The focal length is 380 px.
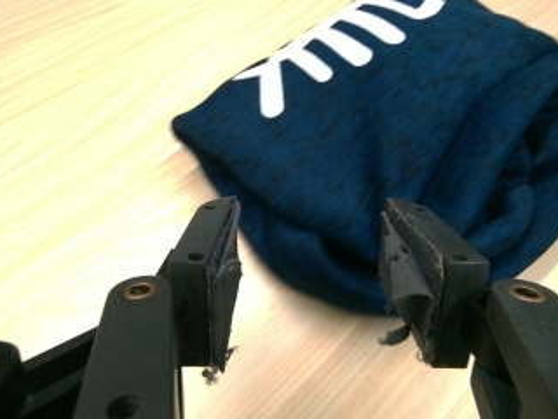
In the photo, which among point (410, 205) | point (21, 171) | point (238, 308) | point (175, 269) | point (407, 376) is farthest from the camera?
point (21, 171)

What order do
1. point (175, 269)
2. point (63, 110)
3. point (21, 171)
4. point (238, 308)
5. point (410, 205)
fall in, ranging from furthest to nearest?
1. point (63, 110)
2. point (21, 171)
3. point (238, 308)
4. point (410, 205)
5. point (175, 269)

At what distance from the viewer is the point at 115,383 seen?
50 mm

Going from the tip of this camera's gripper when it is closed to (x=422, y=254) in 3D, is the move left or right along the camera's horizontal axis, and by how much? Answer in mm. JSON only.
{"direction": "right", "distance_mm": 22}

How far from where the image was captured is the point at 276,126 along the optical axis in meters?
0.197

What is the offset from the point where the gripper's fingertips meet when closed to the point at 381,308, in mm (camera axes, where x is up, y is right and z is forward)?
(-33, 32, 42)

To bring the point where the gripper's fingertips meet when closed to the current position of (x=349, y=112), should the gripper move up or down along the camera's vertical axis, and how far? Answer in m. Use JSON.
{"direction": "up", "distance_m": 0.058}

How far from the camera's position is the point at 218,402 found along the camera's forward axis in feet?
0.476

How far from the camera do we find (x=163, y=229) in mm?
194

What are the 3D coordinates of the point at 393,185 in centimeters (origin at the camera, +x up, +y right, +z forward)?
(1.1, 5.1, 16.9)

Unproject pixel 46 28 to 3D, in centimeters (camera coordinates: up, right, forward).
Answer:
(15.7, -20.2, 32.6)

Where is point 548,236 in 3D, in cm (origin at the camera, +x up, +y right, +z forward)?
(-1.2, 11.9, 16.6)

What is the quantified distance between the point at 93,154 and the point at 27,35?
180 mm

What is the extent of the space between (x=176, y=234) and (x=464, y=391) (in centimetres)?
14.3

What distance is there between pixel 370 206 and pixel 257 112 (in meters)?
0.082

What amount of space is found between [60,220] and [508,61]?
9.78 inches

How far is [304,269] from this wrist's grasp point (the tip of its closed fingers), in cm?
5.3

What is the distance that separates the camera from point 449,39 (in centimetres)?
20.8

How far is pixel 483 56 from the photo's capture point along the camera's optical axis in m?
0.196

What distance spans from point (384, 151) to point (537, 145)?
76 millimetres

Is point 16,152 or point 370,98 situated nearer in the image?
point 370,98

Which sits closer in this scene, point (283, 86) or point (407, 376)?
point (407, 376)

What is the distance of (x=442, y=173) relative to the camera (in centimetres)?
17.5

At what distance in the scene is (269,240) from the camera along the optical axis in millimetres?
177

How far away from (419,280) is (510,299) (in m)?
0.020

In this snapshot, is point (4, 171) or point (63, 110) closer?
point (4, 171)

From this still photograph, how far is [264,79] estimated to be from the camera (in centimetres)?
21.9
